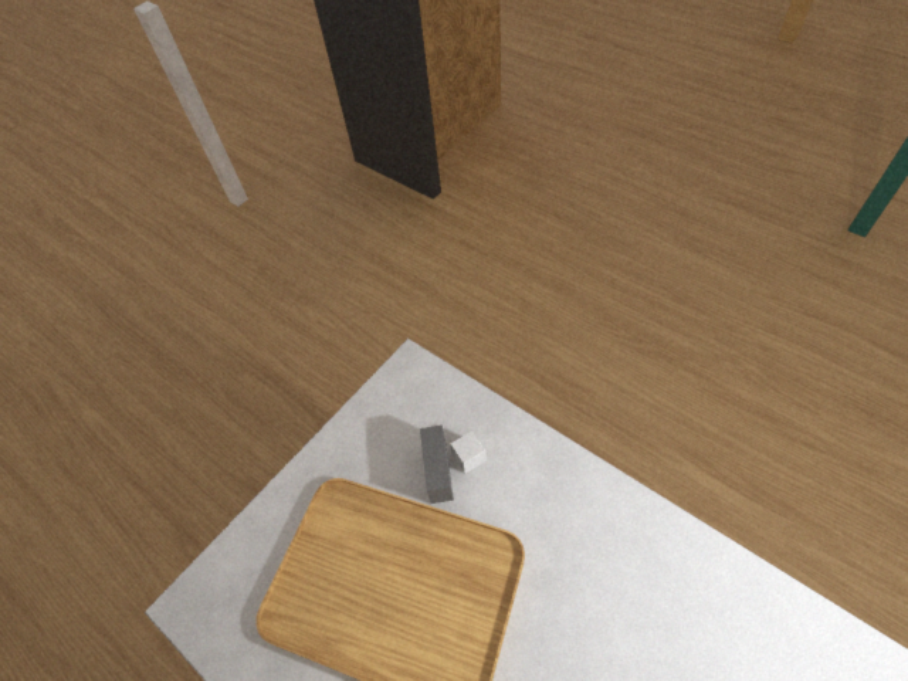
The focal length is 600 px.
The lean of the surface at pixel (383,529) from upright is 90 deg.
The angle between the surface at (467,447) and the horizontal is 0 deg.
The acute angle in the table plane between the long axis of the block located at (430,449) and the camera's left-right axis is 82 deg.
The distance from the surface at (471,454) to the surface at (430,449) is 59 millimetres.
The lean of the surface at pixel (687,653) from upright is 90 deg.
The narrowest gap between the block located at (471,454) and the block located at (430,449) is 7 millimetres.
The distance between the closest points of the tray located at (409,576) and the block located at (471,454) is 63 millimetres.
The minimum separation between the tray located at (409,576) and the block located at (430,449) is 6 millimetres.
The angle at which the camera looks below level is 55 deg.
